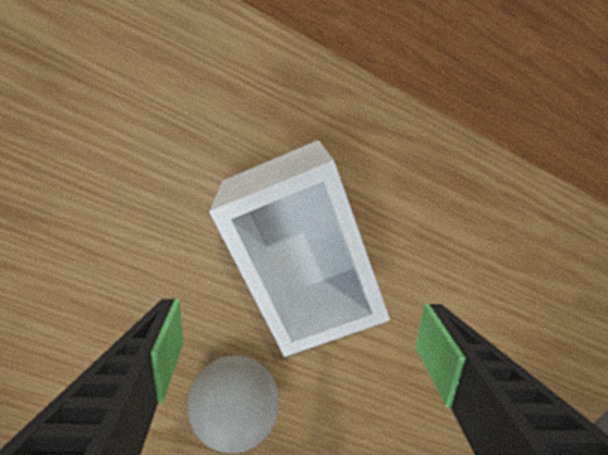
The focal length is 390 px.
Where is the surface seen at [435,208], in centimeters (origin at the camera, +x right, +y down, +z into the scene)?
(8.8, -1.2, 26.8)

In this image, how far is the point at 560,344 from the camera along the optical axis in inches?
12.67

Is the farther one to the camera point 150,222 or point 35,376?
point 35,376

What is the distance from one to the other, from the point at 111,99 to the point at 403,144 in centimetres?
17.9

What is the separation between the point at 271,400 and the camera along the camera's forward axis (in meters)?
0.26

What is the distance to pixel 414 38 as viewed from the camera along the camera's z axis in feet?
2.92

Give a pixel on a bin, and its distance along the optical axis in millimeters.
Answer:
(300, 249), 267 millimeters

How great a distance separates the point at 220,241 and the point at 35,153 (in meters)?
0.13

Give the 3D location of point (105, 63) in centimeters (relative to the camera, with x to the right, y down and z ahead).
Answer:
(-11.3, -9.3, 21.8)

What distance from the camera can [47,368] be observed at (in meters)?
0.29

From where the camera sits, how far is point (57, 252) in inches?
10.06

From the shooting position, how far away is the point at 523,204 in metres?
0.27

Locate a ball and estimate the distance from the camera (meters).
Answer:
[232,404], 0.244 meters

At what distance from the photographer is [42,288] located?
0.26 m

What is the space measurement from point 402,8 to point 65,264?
0.86 meters

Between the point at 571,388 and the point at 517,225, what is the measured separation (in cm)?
17.5

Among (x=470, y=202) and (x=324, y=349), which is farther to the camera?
(x=324, y=349)

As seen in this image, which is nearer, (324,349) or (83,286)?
(83,286)

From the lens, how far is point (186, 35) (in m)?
0.22
